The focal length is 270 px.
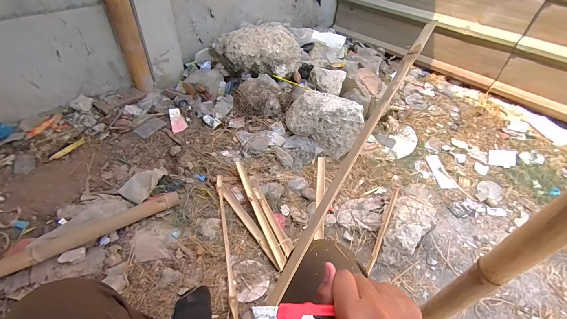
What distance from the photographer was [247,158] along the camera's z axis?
3.871 feet

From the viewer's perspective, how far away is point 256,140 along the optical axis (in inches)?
48.43

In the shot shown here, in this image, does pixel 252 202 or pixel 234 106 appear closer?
pixel 252 202

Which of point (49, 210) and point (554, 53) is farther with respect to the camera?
point (554, 53)

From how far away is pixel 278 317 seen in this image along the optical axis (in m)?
0.25

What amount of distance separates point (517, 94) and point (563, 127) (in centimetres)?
25.6

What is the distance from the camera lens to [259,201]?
0.99m

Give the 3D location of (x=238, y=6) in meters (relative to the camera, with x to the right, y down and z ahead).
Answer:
(-0.252, -0.867, 1.546)

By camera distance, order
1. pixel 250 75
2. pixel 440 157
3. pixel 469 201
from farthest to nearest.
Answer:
pixel 250 75, pixel 440 157, pixel 469 201

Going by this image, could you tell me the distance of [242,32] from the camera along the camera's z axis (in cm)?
138.2

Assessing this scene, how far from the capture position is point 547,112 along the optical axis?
4.540ft

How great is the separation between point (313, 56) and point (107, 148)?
1.20 metres

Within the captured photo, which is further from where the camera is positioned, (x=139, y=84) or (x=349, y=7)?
(x=349, y=7)

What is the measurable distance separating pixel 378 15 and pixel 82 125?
1.93 meters

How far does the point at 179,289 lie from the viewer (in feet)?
2.58

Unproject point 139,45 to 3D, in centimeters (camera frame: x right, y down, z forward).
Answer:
(-65.6, -51.8, 124.4)

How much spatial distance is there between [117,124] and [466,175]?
5.091 feet

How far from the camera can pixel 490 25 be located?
145.3cm

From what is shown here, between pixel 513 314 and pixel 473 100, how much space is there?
44.76 inches

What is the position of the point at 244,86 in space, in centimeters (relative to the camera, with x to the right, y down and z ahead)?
(-19.3, -35.7, 134.2)

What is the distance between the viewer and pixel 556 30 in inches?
49.72

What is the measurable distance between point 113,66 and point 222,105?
528 mm

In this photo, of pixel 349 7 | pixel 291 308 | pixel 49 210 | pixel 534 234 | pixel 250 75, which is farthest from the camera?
pixel 349 7
